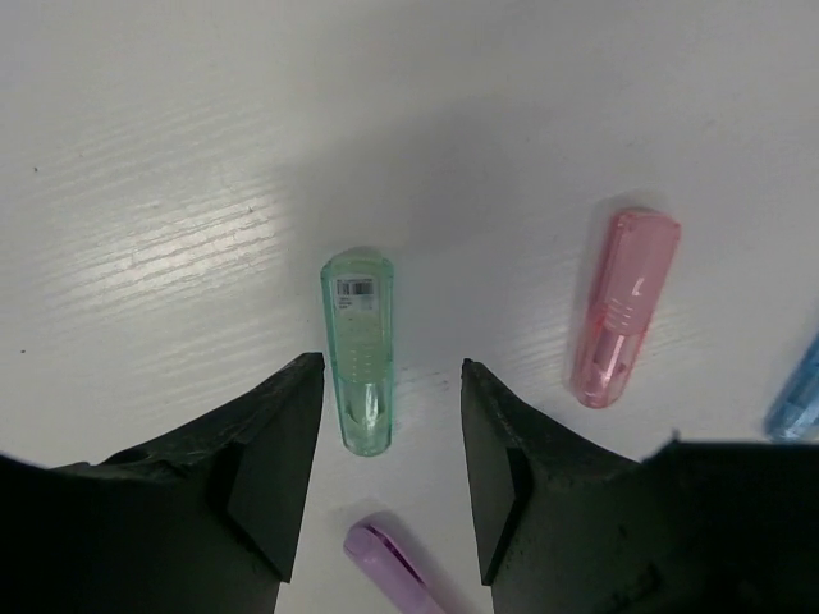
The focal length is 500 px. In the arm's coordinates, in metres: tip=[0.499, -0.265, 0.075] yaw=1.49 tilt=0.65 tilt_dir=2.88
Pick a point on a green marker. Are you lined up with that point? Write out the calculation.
Green marker: pixel (357, 352)
Where the gripper would land if lowered straight down: (379, 329)
Offset right in the image ≈ -0.008 m
Offset up in the image ≈ -0.009 m
Image right, in the arm's axes = (cos(yaw), sin(yaw)) = (cos(1.49), sin(1.49)) = (0.081, 0.997)
Image up, in the arm's axes = (-sin(yaw), cos(yaw)) = (-0.997, 0.081)
Move = offset right × image right + offset up × image up = -0.008 × (0.081, 0.997) + (-0.009) × (-0.997, 0.081) = (0.008, -0.009) m
New position = tip + move = (0.499, -0.265) + (0.008, -0.009) = (0.507, -0.274) m
Length of the move = √(0.008² + (-0.009)²) = 0.012 m
Lined up (within 0.02 m)? 0.012 < 0.02, so yes
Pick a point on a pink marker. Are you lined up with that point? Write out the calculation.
Pink marker: pixel (625, 307)
Where the gripper would land if lowered straight down: (379, 329)
Offset right in the image ≈ 0.099 m
Offset up in the image ≈ 0.006 m
Image right, in the arm's axes = (cos(yaw), sin(yaw)) = (cos(1.49), sin(1.49)) = (0.081, 0.997)
Image up, in the arm's axes = (-sin(yaw), cos(yaw)) = (-0.997, 0.081)
Move = offset right × image right + offset up × image up = 0.099 × (0.081, 0.997) + 0.006 × (-0.997, 0.081) = (0.002, 0.099) m
New position = tip + move = (0.499, -0.265) + (0.002, 0.099) = (0.501, -0.166) m
Length of the move = √(0.002² + 0.099²) = 0.099 m
Lined up (within 0.02 m)? 0.099 ≥ 0.02, so no
